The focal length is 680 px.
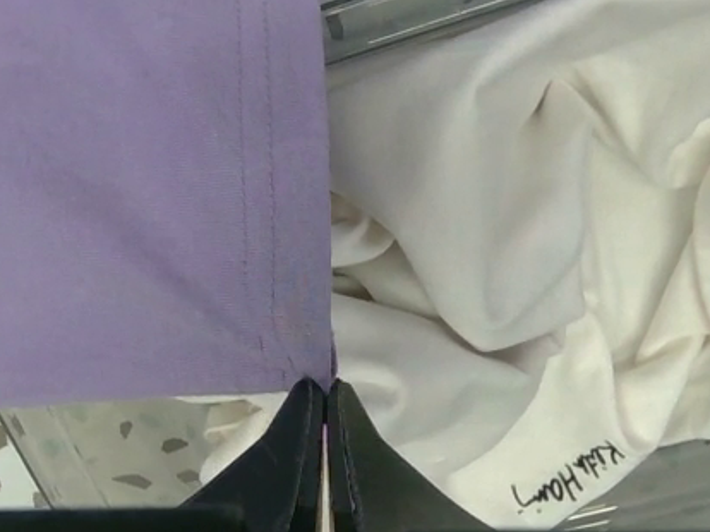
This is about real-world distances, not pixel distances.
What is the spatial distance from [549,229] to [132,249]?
141 millimetres

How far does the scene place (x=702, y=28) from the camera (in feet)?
0.695

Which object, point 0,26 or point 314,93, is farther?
point 0,26

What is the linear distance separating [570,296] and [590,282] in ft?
0.215

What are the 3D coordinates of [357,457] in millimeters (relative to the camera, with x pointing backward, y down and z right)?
(-96, 28, 0)

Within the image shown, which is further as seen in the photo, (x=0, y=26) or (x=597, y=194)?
(x=597, y=194)

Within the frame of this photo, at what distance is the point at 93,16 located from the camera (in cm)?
23.9

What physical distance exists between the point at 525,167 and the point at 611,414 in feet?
0.424

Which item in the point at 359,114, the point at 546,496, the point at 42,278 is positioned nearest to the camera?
the point at 359,114

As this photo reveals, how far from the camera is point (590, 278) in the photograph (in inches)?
11.47

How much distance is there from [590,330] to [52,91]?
0.236 meters

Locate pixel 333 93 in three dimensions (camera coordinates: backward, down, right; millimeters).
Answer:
(-196, -49, -6)

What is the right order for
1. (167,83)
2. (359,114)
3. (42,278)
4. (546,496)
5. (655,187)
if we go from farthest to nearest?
1. (546,496)
2. (655,187)
3. (42,278)
4. (167,83)
5. (359,114)

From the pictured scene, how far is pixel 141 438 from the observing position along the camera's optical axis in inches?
12.73

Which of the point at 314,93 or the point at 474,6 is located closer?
the point at 314,93

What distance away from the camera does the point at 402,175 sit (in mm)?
189

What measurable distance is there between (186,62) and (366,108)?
7.4cm

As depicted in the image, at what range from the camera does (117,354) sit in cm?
23.8

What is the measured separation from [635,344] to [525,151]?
12.8 centimetres

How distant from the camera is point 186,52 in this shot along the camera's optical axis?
0.745 feet

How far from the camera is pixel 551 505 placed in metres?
0.316

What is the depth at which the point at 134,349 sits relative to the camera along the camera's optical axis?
23.7cm

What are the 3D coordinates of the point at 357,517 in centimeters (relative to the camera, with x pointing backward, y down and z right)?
(-7.4, 2.8, 0.0)
